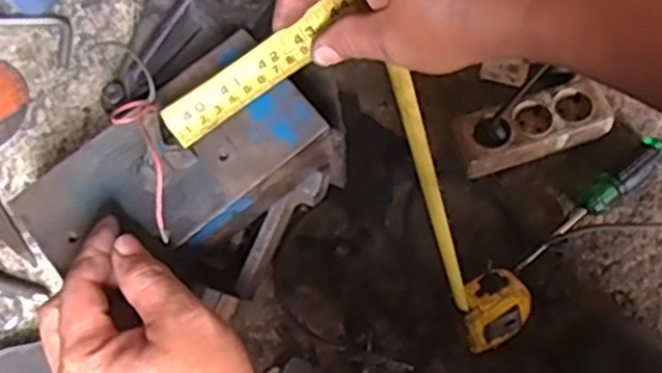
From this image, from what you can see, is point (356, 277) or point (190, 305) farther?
point (356, 277)

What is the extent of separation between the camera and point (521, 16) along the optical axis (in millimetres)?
362

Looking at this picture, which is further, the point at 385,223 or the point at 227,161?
the point at 385,223

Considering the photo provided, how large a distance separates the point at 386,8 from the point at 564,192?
462mm

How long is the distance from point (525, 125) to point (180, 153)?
450mm

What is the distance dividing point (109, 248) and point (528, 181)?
50.8 cm

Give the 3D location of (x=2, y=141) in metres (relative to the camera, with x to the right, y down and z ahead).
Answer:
(-0.204, -0.027, 0.497)

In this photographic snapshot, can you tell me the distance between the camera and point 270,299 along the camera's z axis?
2.499 feet

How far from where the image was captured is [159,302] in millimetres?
370

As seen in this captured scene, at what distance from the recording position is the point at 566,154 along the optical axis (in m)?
0.795

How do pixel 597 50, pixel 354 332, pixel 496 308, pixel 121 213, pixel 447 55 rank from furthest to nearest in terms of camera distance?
pixel 354 332 > pixel 496 308 > pixel 121 213 > pixel 447 55 > pixel 597 50

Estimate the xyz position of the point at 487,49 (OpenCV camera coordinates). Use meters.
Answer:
(0.076, -0.067, 0.376)

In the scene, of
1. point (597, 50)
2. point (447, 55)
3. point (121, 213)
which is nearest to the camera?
point (597, 50)

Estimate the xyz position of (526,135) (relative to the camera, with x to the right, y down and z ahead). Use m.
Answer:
(0.194, -0.050, 0.759)

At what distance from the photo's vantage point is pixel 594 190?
76.4 cm

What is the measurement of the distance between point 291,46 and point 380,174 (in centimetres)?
34.5

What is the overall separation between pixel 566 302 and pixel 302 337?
0.256 m

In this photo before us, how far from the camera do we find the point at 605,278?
750 mm

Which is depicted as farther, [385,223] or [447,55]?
[385,223]

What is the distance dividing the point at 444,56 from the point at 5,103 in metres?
0.289

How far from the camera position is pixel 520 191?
2.576 feet

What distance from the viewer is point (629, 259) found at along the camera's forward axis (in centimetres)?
75.2

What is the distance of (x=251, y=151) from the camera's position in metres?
0.433
